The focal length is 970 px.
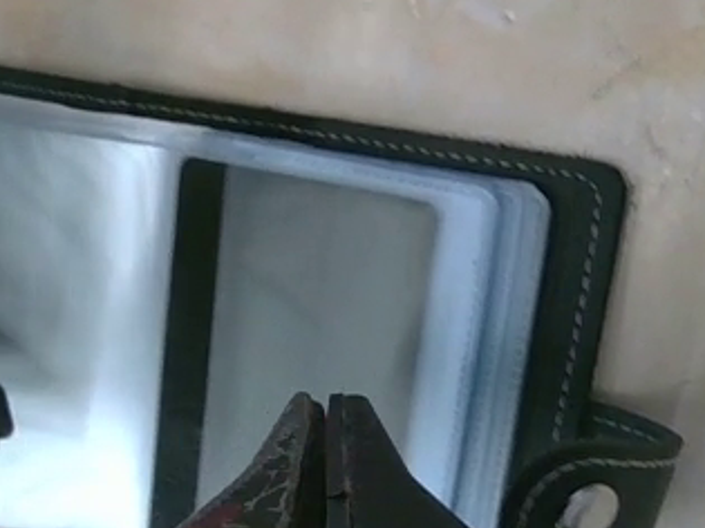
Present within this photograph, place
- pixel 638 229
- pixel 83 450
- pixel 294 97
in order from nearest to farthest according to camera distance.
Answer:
pixel 638 229 → pixel 294 97 → pixel 83 450

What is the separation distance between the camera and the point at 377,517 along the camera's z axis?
0.306ft

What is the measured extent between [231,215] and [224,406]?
37mm

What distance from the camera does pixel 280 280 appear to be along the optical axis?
0.587 feet

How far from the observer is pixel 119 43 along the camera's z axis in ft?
0.672

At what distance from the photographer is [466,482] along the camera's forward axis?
0.555 feet

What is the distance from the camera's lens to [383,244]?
0.555 ft

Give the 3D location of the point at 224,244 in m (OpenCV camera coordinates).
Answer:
(-0.024, -0.004, 0.183)

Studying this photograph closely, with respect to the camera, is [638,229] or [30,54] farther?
[30,54]

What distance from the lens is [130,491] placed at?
20.5 cm

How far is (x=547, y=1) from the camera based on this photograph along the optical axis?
6.41 inches

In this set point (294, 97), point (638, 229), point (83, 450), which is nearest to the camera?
point (638, 229)

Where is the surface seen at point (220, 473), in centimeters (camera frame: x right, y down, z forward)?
(-2.6, 4.1, 19.2)

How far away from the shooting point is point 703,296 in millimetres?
157

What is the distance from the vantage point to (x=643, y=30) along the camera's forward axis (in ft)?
0.512

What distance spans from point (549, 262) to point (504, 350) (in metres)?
0.016

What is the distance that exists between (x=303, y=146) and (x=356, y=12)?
0.027m

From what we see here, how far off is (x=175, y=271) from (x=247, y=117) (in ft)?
0.109

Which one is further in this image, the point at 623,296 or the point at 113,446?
the point at 113,446

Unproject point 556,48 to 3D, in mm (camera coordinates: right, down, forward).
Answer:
(34, -36, 163)

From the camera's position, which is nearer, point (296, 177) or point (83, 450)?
point (296, 177)

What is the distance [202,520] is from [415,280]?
80 mm

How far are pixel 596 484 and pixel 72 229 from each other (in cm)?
11.8
